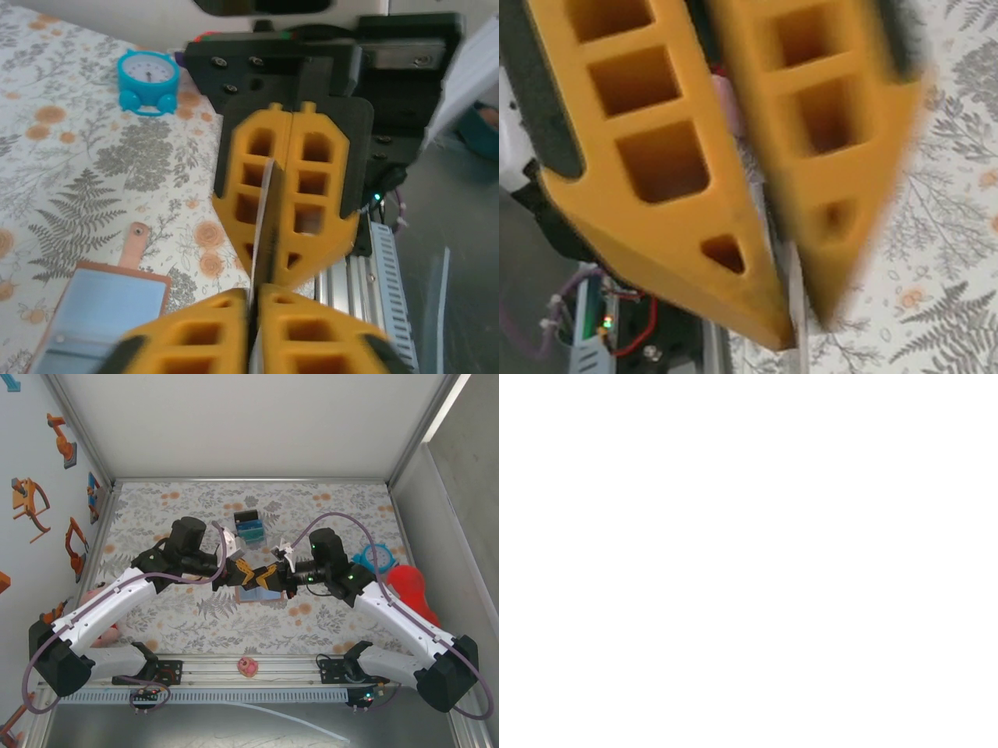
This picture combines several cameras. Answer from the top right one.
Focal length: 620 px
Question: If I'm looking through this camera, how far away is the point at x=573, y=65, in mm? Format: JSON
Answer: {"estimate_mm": 85}

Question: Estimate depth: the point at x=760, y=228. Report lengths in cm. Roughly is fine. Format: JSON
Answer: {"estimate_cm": 9}

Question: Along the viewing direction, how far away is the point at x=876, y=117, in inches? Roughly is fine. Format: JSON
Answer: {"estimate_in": 3}

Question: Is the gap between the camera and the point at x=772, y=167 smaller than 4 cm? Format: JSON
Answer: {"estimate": false}

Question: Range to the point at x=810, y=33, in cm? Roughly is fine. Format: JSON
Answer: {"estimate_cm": 9}

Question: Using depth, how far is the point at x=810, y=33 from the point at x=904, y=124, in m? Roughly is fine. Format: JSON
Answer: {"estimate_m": 0.02}

